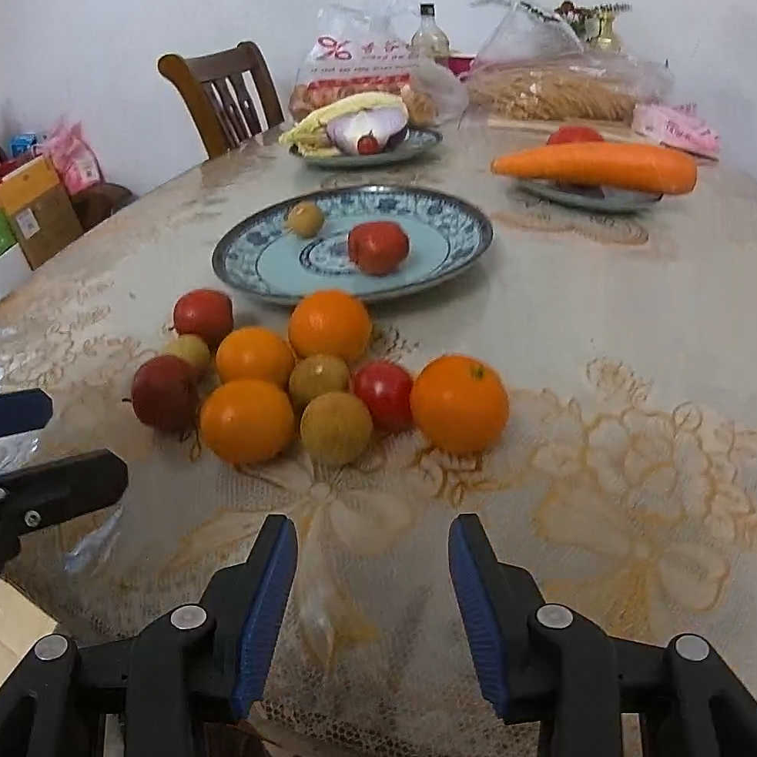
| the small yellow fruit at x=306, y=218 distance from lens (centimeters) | 30 |
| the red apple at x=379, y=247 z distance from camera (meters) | 0.25 |
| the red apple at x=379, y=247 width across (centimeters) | 3 |
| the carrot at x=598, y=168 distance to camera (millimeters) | 321 |
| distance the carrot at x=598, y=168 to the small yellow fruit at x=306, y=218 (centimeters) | 24 |
